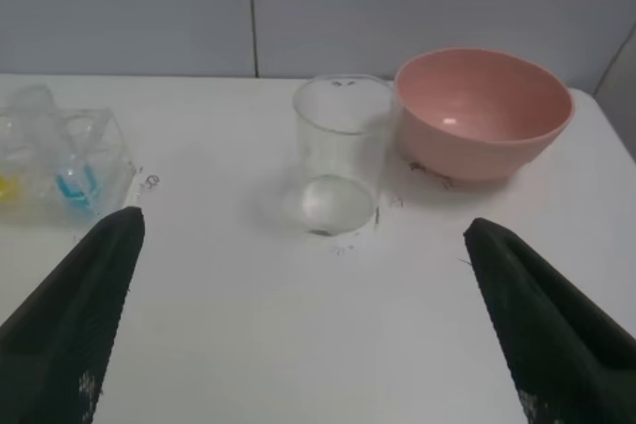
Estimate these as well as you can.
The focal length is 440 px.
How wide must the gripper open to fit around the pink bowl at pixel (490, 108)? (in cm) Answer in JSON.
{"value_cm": 13.8}
